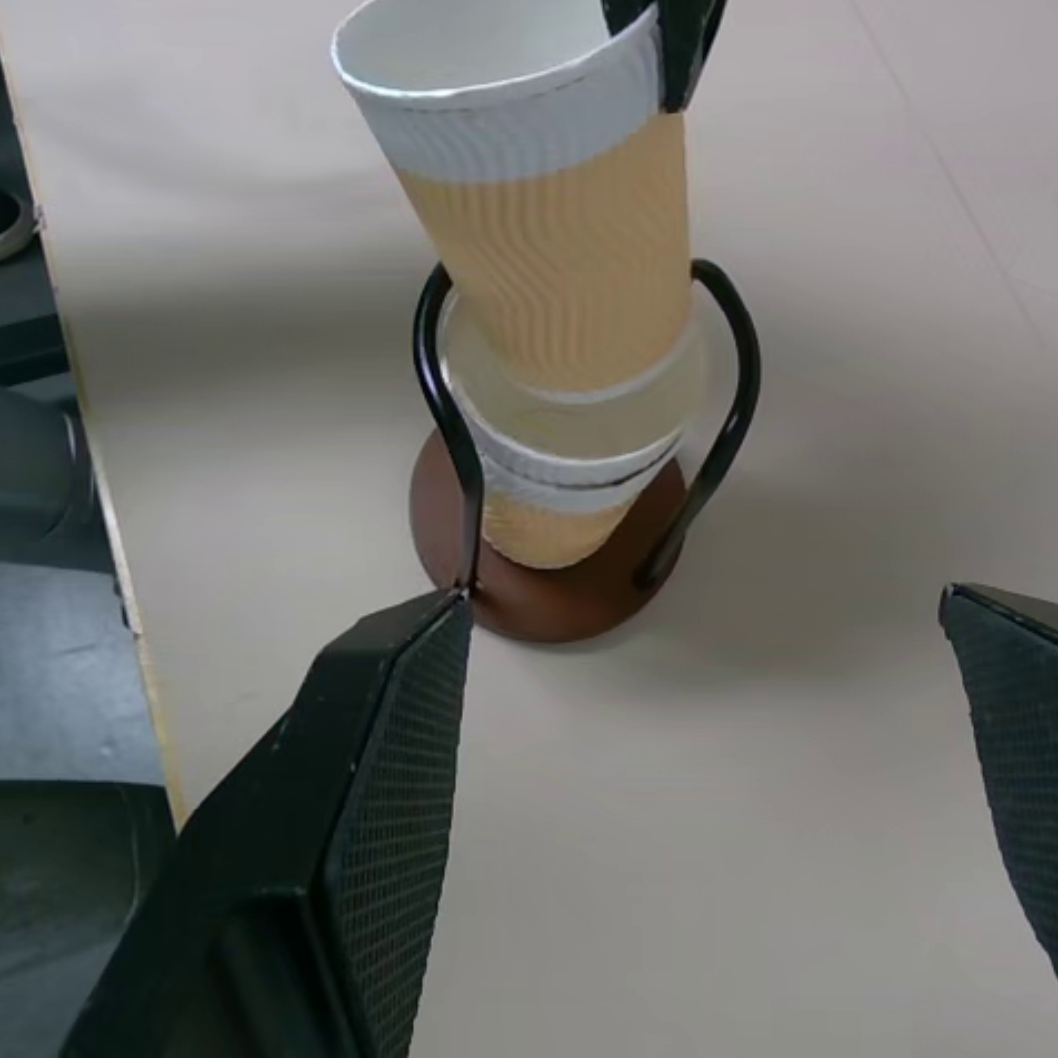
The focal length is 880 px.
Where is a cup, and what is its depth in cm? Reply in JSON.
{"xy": [534, 152], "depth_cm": 14.5}
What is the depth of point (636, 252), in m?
0.176
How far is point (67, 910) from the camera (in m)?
0.417
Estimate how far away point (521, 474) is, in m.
0.231
